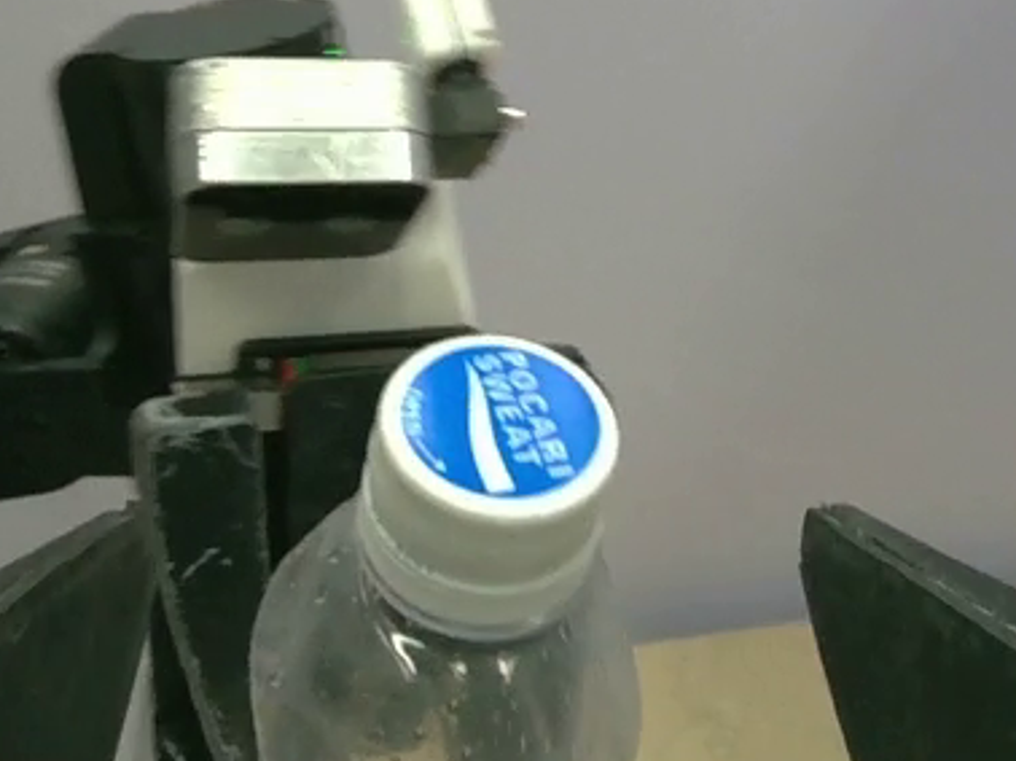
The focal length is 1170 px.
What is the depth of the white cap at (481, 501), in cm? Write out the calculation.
Real span ≈ 3.5 cm
Edges: (454, 626), (517, 340)
Apparent span = √((517 − 454)² + (626 − 340)²) = 293 px
Distance from the camera = focal length × real span / apparent span = 1170 × 3.5 / 293 = 14.0 cm
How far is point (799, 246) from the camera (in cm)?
73.7
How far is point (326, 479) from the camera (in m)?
0.227
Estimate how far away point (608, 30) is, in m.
0.662
